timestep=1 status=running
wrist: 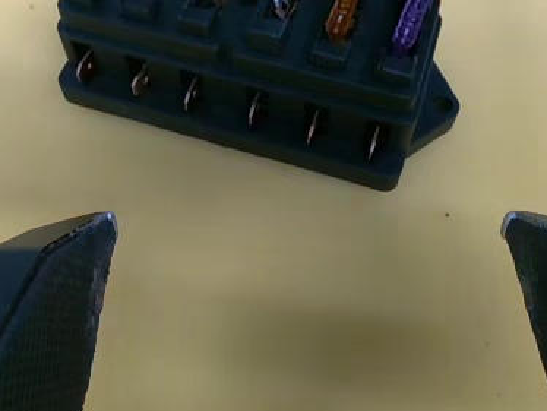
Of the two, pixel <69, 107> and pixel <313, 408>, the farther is pixel <69, 107>.
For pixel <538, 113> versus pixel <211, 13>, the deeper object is pixel <538, 113>.
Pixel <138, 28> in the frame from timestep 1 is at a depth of 13.5cm.
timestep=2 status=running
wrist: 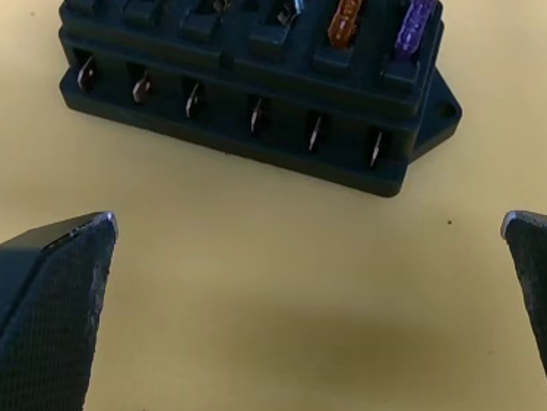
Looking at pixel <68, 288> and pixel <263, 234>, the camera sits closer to pixel <68, 288>.
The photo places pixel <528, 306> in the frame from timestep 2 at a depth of 9.8cm.
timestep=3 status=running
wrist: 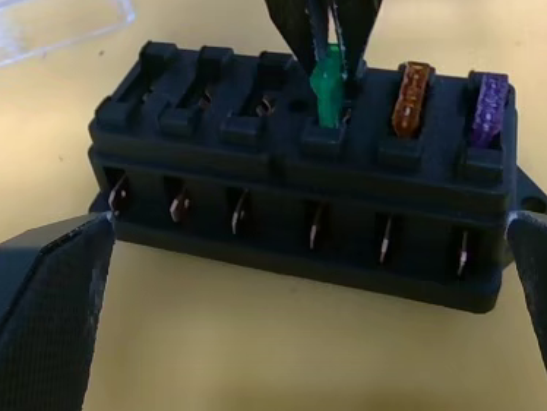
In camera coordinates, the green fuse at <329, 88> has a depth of 12.2cm.
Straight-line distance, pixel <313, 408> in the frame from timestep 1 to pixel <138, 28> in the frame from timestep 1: 9.5cm.
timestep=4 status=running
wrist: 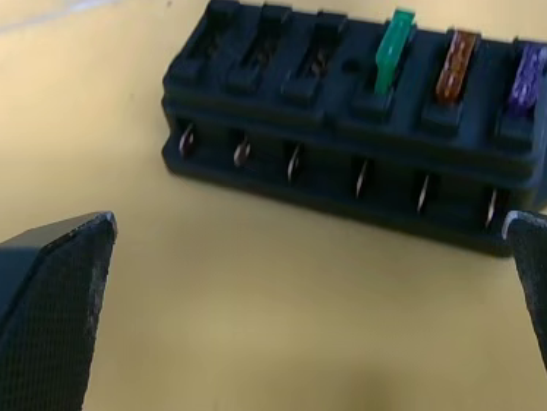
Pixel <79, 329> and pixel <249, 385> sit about 5.1cm from each other.
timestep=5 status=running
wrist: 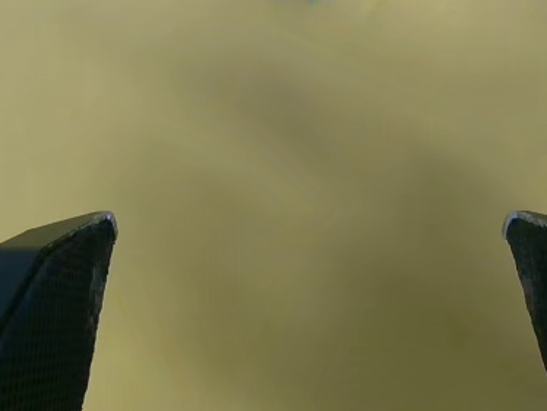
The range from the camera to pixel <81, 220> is 9.3cm.
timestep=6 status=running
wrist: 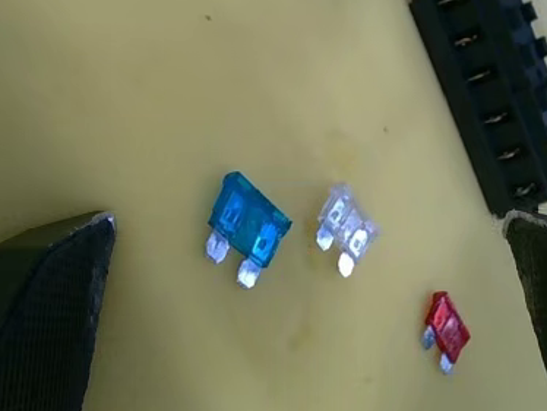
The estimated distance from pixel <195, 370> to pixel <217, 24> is 7.4cm.
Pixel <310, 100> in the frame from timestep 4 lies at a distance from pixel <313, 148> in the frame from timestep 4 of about 1.2cm.
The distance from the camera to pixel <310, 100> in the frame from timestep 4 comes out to 13.4cm.
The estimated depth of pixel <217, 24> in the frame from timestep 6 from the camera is 12.7cm.
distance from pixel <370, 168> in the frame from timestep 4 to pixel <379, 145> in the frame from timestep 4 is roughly 1.0cm
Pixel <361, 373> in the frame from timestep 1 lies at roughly 12.3cm from the camera.
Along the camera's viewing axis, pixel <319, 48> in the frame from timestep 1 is 12.6cm out.
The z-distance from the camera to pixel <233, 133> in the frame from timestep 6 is 12.3cm.
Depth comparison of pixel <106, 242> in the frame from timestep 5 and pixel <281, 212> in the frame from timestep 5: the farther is pixel <281, 212> in the frame from timestep 5.
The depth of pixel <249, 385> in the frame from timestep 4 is 12.6cm.
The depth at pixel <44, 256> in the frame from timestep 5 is 7.3cm.
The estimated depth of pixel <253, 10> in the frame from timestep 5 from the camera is 19.1cm.
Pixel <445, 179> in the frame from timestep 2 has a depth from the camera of 14.7cm.
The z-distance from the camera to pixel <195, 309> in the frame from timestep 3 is 13.6cm.
